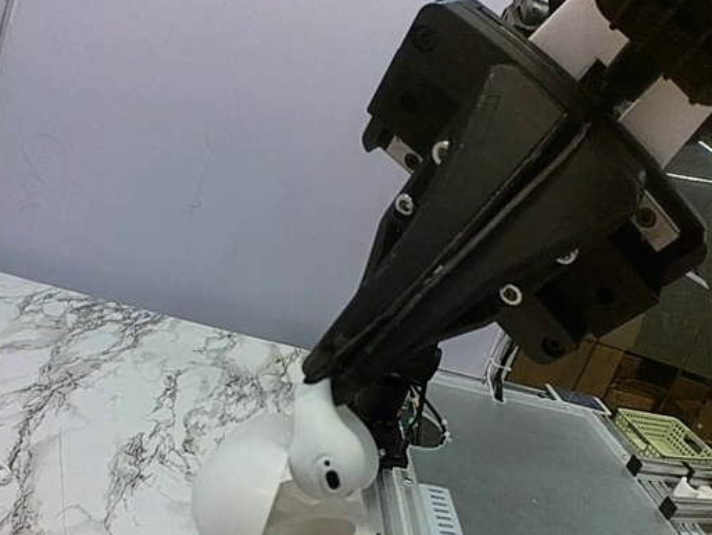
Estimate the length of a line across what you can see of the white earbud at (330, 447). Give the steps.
Real size ~ 2.0 cm
Opposite edges: (319, 382), (339, 494)
Apparent size = sqrt((339 - 319)**2 + (494 - 382)**2) = 114 px
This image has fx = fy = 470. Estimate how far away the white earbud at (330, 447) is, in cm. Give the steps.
Depth = focal length * real size / apparent size = 470 * 2.0 / 114 = 8.2 cm
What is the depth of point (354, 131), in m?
0.671
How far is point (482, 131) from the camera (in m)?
0.085
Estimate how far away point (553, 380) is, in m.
2.704
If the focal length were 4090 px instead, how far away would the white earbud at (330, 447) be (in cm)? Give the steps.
Depth = focal length * real size / apparent size = 4090 * 2.0 / 114 = 71.8 cm
